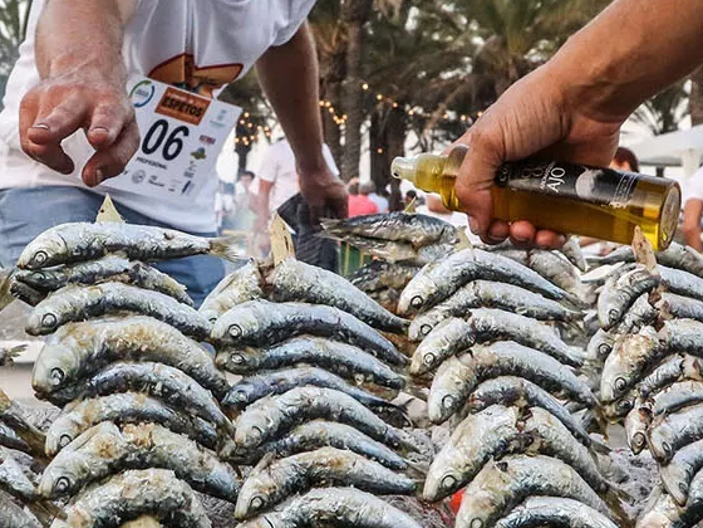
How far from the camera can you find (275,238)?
2572 mm

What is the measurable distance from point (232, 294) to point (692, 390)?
1.08 m

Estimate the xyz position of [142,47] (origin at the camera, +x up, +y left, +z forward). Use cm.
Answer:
(78, 75, 392)

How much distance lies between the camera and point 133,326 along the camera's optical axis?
7.45 ft

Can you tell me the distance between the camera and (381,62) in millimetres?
35817

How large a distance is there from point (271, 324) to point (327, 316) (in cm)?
14

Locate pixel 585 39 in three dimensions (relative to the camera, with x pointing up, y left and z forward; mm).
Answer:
(435, -449, 2198)

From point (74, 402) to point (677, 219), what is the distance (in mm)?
1417

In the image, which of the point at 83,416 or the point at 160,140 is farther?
the point at 160,140

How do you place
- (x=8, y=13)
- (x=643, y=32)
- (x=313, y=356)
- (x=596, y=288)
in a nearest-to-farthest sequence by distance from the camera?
(x=643, y=32)
(x=313, y=356)
(x=596, y=288)
(x=8, y=13)

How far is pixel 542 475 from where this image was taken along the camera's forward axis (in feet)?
7.54

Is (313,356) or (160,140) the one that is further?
(160,140)

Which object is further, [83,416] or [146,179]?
[146,179]

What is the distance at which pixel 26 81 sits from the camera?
394cm

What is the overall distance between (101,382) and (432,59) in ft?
105

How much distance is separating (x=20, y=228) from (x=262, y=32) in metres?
1.21

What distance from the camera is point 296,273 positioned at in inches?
100

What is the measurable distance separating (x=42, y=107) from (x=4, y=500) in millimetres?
795

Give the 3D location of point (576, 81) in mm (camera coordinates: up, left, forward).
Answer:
(362, -441, 2247)

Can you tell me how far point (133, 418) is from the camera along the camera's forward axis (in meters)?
2.16

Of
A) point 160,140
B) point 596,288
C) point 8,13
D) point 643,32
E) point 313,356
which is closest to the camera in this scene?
point 643,32

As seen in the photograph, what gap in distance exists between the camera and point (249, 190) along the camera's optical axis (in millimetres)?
19519

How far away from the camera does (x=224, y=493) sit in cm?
220
